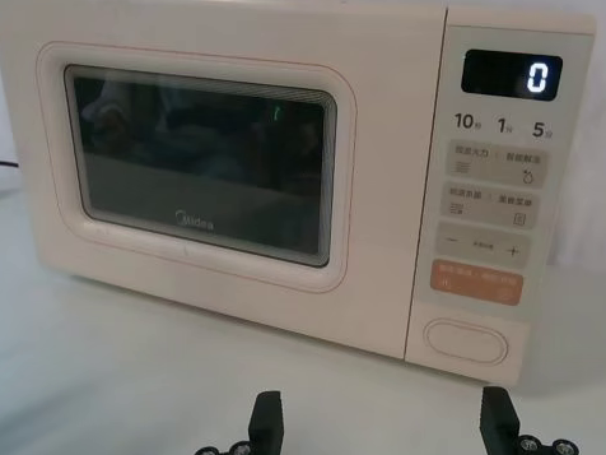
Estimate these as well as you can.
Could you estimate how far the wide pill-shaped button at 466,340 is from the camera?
Along the camera's viewing axis, the wide pill-shaped button at 466,340 is 0.348 meters out.
